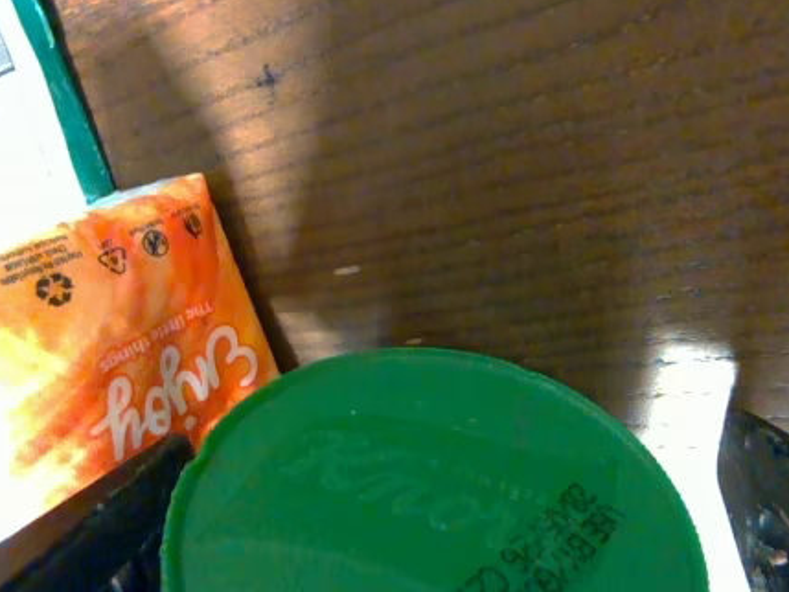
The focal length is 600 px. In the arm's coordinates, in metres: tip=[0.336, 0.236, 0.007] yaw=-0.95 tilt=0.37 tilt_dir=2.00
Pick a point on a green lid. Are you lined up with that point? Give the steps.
Green lid: pixel (416, 471)
Going straight down, the gripper lands at: (480, 412)
Gap right in the picture ≈ 0.004 m
Gap up in the picture ≈ 0.017 m (measured in the arm's xy plane; from this camera angle, the point appears below the landing spot)
Picture right, in the arm's axes = (cos(yaw), sin(yaw)) = (cos(-0.95), sin(-0.95)) = (0.582, -0.813)
Picture up, in the arm's axes = (-sin(yaw), cos(yaw)) = (0.813, 0.582)
Move = gap right · picture right + gap up · picture up = 0.004 · (0.582, -0.813) + 0.017 · (0.813, 0.582) = (0.016, 0.007) m
Goal = tip + move = (0.336, 0.236) + (0.016, 0.007) = (0.352, 0.243) m
Length of the move = √(0.016² + 0.007²) = 0.017 m
Lined up (within 0.02 m)? 0.017 < 0.02, so yes
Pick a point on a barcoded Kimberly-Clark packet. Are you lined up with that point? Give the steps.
Barcoded Kimberly-Clark packet: pixel (68, 346)
Going straight down, the gripper lands at: (480, 412)
Gap right in the picture ≈ -0.048 m
Gap up in the picture ≈ 0.024 m
Picture right, in the arm's axes = (cos(yaw), sin(yaw)) = (cos(-0.95), sin(-0.95)) = (0.582, -0.813)
Picture up, in the arm's axes = (-sin(yaw), cos(yaw)) = (0.813, 0.582)
Move = gap right · picture right + gap up · picture up = -0.048 · (0.582, -0.813) + 0.024 · (0.813, 0.582) = (-0.008, 0.053) m
Goal = tip + move = (0.336, 0.236) + (-0.008, 0.053) = (0.328, 0.289) m
Length of the move = √((-0.008)² + 0.053²) = 0.054 m
Lined up (within 0.02 m)? 0.054 ≥ 0.02, so no
